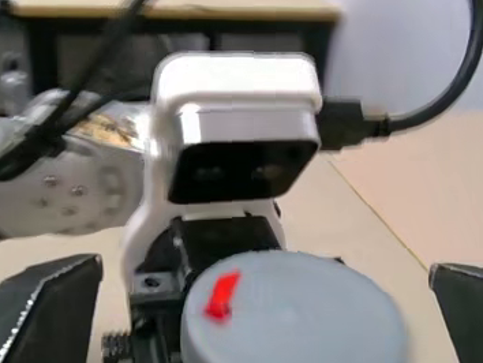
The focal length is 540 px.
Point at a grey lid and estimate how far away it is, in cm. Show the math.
Location: (309, 348)
Edge pixels: (182, 339), (405, 339)
Size in pixels = 405 − 182 = 223 px
Physical size ≈ 4.4 cm
Depth = focal length × physical size ÷ size in pixels = 540 × 4.4 ÷ 223 = 10.7 cm
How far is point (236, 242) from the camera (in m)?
0.18
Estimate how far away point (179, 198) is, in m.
0.17
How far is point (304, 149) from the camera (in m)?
0.15
